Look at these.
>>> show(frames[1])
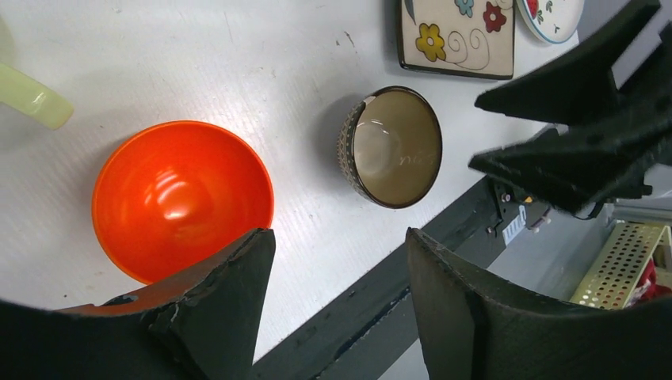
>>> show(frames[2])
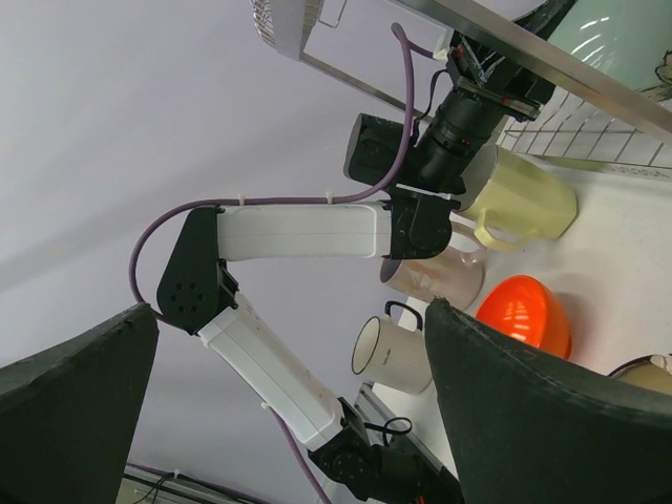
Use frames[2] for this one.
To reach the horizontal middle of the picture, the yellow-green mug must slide left.
